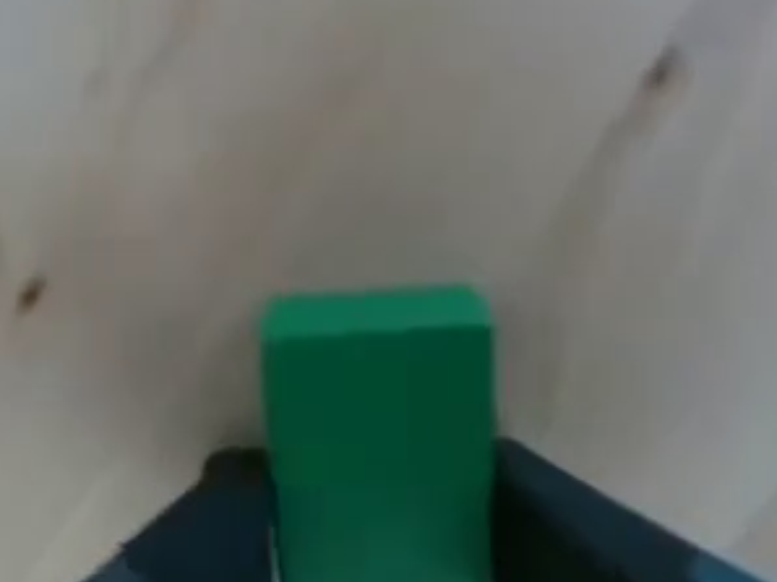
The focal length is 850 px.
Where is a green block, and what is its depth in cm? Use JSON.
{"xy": [376, 356], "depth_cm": 8.9}
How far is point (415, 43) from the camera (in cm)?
10.2
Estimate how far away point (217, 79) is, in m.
0.102
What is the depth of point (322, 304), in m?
0.101
